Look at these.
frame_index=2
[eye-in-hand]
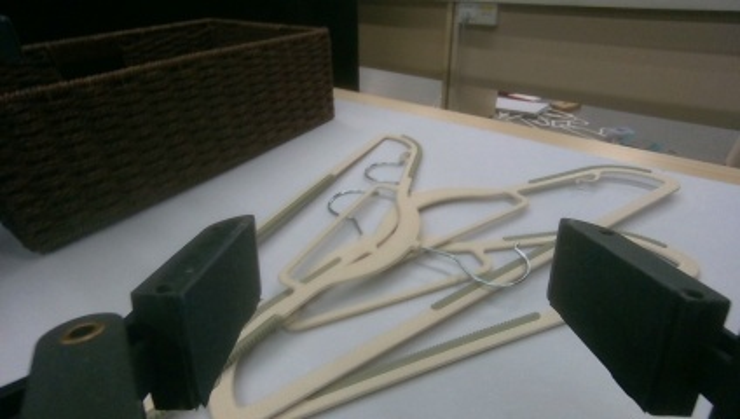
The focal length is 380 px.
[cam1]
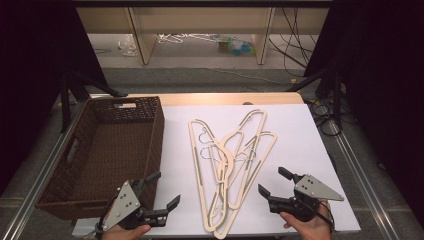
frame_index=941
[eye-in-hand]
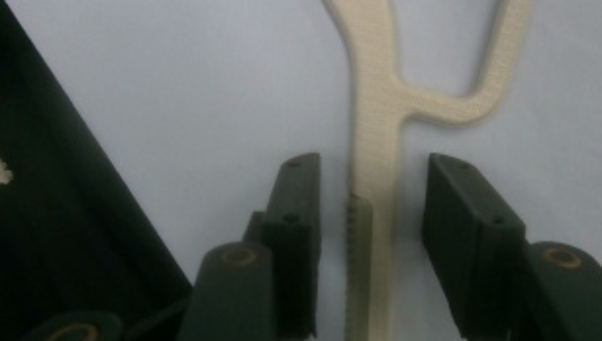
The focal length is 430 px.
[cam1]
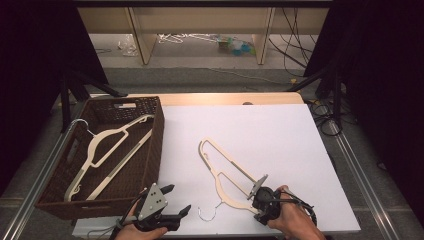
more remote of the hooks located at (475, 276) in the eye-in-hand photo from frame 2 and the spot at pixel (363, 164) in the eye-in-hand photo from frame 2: the spot at pixel (363, 164) in the eye-in-hand photo from frame 2
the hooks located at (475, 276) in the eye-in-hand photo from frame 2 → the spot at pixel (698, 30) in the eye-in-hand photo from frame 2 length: 1.335 meters
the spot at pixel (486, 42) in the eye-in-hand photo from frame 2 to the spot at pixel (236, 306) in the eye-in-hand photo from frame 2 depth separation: 1.478 meters
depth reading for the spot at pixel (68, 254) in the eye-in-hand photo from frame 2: 0.314 meters
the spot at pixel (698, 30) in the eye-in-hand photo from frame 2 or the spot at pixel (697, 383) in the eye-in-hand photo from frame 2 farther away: the spot at pixel (698, 30) in the eye-in-hand photo from frame 2
